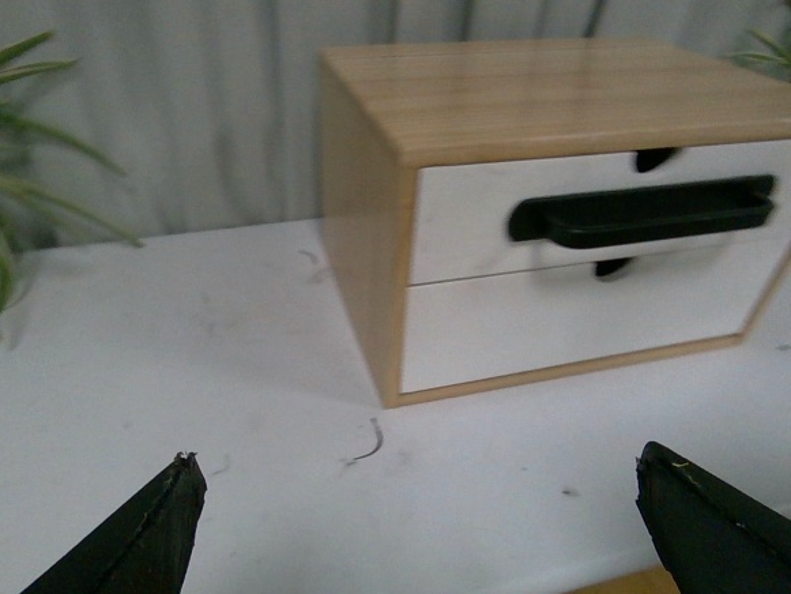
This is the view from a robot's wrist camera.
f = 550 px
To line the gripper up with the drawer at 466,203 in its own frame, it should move 2.3 in to the right and 1.0 in down.
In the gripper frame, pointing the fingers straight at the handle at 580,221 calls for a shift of 5.1 in to the right and 1.4 in down.
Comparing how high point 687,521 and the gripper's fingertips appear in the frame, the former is lower.
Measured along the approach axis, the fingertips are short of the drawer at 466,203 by 9.5 in.
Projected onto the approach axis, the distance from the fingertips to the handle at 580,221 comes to 9.5 in.
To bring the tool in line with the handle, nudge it right.
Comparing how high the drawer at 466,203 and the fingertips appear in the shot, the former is higher.
